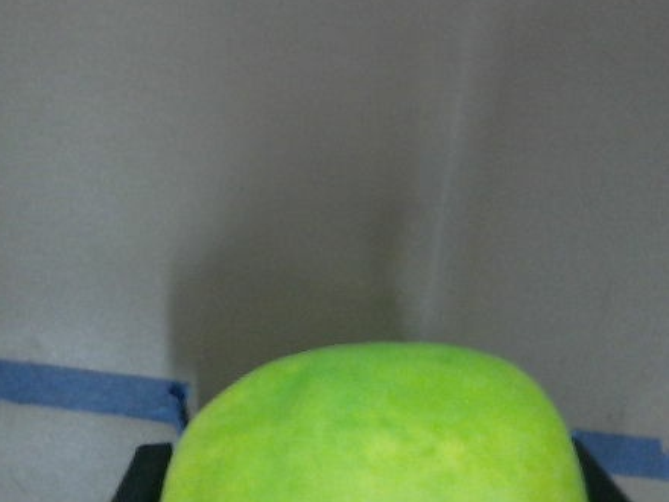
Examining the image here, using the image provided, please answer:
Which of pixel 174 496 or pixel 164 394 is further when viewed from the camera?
pixel 164 394

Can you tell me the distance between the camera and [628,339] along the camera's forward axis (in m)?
0.164

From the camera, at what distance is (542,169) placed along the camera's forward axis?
6.17 inches

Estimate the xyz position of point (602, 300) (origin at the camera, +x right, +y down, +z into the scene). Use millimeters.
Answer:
(60, 11, 162)

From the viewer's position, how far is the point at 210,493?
121mm

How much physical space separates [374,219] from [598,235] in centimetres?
5.0

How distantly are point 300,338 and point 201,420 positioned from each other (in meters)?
0.028

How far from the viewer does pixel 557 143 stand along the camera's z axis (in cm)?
15.6

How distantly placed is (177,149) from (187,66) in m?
0.018

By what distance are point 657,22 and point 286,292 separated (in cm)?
10.0

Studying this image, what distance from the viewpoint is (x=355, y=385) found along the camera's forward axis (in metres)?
0.133

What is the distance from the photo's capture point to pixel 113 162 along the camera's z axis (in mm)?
151

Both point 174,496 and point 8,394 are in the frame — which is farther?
point 8,394

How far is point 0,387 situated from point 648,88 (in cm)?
15.8

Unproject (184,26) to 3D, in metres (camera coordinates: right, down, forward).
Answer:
(-0.032, -0.048, 0.147)

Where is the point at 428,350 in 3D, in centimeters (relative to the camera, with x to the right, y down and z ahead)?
(2.0, 2.1, 15.2)

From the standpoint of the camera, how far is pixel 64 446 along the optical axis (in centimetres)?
15.9

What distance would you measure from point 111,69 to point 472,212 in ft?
0.277

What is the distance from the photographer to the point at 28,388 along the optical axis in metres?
0.157

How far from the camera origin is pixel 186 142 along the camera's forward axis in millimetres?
151
